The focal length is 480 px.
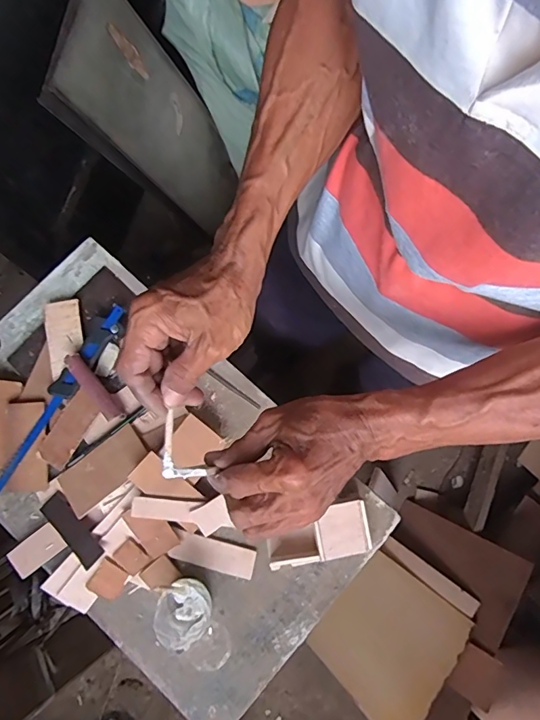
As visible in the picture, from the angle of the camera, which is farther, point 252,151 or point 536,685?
point 536,685

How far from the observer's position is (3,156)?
79.5cm

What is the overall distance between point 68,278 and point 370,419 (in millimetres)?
505

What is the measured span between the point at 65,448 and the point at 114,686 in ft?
2.526

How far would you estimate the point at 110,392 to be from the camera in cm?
63.6

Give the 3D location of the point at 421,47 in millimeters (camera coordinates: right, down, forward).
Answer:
(68, -140, 214)

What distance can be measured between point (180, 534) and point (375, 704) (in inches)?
23.07

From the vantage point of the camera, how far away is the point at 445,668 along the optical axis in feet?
2.854

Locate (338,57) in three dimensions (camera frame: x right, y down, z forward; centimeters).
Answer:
(4.6, -20.5, 32.4)

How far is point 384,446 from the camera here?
343 mm

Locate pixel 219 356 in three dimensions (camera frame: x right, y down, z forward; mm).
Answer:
(-35, -3, 330)

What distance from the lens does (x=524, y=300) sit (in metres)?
0.328

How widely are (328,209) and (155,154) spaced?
0.715m

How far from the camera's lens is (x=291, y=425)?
32.9 centimetres

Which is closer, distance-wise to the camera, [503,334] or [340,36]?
[340,36]

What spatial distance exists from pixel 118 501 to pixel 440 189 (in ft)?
1.668

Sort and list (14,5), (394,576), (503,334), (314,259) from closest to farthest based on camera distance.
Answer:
(503,334) → (314,259) → (14,5) → (394,576)

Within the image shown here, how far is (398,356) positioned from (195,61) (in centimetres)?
87.0

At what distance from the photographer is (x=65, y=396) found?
61.4 cm

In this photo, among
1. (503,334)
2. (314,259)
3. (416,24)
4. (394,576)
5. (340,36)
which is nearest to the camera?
(416,24)

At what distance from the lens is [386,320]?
43.6cm

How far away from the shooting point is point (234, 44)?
0.857 meters

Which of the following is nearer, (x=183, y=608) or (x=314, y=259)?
(x=314, y=259)
